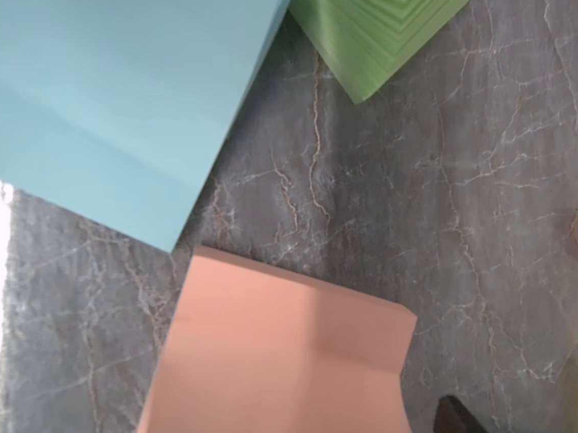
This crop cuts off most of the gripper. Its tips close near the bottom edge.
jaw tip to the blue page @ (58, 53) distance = 106 millimeters
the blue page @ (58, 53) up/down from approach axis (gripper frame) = up: 85 millimeters
